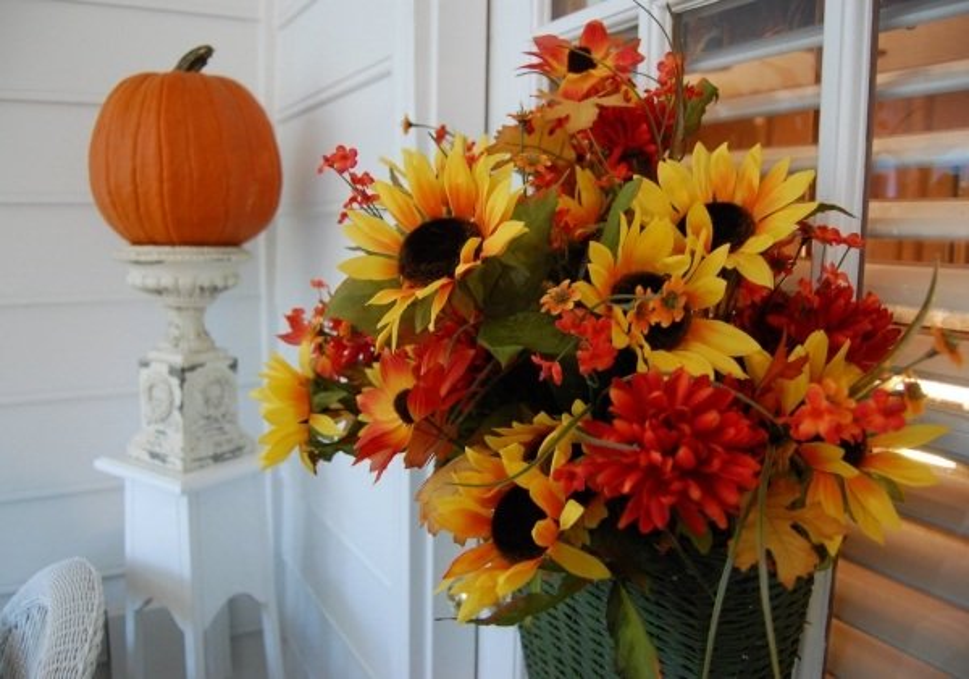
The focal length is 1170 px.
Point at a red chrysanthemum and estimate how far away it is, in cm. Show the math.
Pixel: (671, 453)
Endpoints: (561, 468), (761, 450)
Size in the image = sqrt((761 - 561)**2 + (468 - 450)**2) = 201 px
Real size ~ 13.6 cm
Distance = focal length * real size / size in the image = 1170 * 13.6 / 201 = 79.2 cm
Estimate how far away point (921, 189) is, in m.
1.012
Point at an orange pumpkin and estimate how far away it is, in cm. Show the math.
Pixel: (184, 159)
Endpoints: (99, 113), (275, 209)
Size in the image = sqrt((275 - 99)**2 + (209 - 113)**2) = 200 px
Real size ~ 31.3 cm
Distance = focal length * real size / size in the image = 1170 * 31.3 / 200 = 183.1 cm
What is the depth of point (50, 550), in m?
2.194
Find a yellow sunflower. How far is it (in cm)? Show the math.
Pixel: (432, 230)
Endpoints: (369, 303), (503, 156)
Size in the image = sqrt((503 - 369)**2 + (303 - 156)**2) = 199 px
Real size ~ 15.2 cm
Distance = focal length * real size / size in the image = 1170 * 15.2 / 199 = 89.4 cm
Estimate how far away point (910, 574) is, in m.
1.021
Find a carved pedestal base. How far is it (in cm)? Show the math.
Pixel: (186, 361)
Endpoints: (183, 248), (191, 469)
Size in the image = sqrt((191 - 183)**2 + (469 - 248)**2) = 221 px
Real size ~ 35.9 cm
Distance = focal length * real size / size in the image = 1170 * 35.9 / 221 = 190.1 cm
